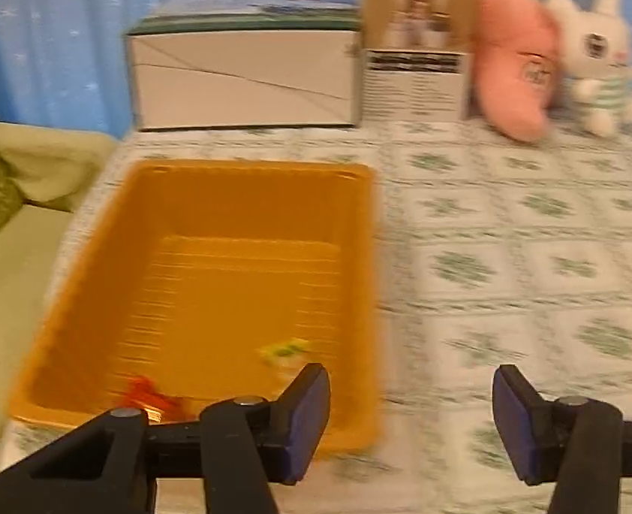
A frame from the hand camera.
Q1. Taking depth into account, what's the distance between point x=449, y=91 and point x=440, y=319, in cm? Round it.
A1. roughly 35 centimetres

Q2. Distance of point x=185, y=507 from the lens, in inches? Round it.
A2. That's 12 inches.

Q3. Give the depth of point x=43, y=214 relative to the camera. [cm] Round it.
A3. Approximately 112 centimetres.

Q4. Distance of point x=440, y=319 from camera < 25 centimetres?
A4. No.

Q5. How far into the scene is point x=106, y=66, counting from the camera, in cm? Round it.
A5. 110 centimetres, roughly.

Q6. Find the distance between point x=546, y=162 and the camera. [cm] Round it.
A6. I'd say 59 centimetres.

